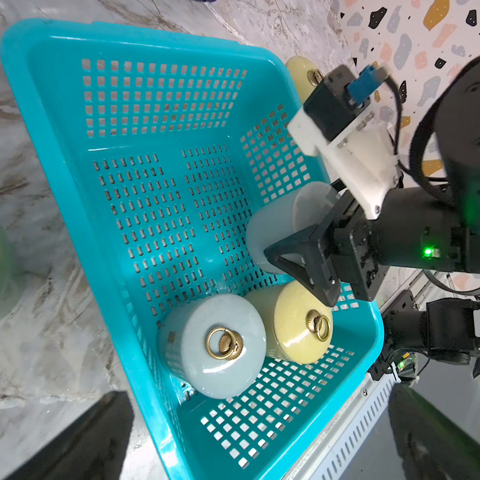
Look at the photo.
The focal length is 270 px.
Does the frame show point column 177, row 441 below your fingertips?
yes
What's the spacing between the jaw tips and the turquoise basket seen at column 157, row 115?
284 millimetres
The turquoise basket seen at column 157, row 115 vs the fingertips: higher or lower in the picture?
higher
